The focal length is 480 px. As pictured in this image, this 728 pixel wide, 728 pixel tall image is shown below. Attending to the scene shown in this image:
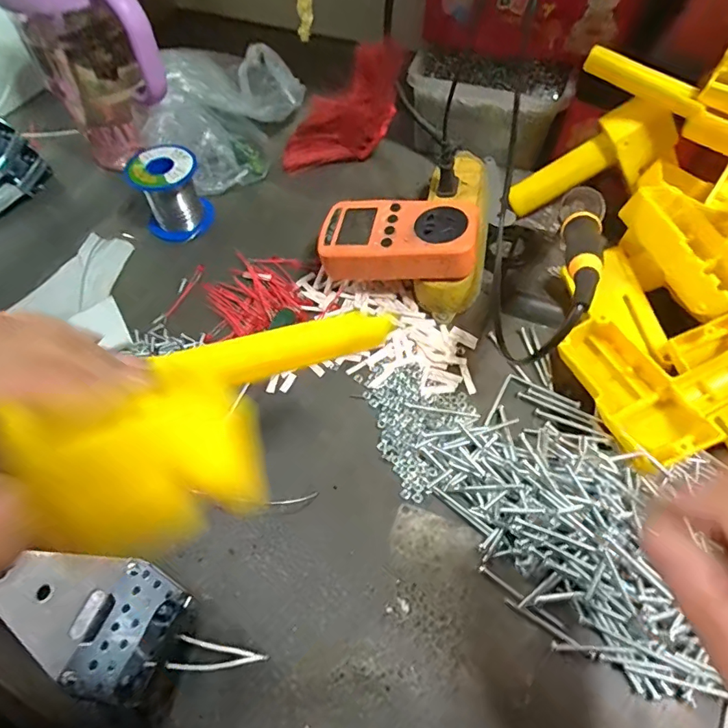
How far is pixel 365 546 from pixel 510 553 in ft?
0.306

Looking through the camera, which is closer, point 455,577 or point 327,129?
point 455,577

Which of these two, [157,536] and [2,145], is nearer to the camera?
[157,536]

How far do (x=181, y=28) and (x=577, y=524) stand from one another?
968 mm

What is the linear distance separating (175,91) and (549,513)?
50.7cm

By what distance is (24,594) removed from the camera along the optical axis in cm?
29.0

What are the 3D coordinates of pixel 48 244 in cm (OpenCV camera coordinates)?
(-33.6, -12.7, 51.1)

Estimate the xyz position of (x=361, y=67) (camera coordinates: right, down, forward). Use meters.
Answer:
(-0.003, -0.288, 0.466)

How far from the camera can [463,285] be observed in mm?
393

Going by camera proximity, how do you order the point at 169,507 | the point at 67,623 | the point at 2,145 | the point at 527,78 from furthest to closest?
the point at 527,78 > the point at 2,145 > the point at 67,623 > the point at 169,507

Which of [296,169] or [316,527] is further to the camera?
[296,169]

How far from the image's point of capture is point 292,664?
28.2 cm

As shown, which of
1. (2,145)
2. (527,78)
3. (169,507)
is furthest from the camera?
(527,78)

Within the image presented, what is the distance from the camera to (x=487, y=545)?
310 millimetres

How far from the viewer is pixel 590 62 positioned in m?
0.394

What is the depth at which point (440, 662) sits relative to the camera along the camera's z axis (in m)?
0.277

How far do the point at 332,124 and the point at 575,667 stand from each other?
0.533m

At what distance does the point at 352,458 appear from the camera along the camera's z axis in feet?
1.145

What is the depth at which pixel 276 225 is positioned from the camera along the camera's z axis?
0.488 metres

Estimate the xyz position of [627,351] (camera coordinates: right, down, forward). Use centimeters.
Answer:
(19.2, -0.9, 34.9)

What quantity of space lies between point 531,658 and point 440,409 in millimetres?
167

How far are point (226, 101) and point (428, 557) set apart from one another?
0.491 m

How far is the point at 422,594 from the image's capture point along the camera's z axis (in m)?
0.296
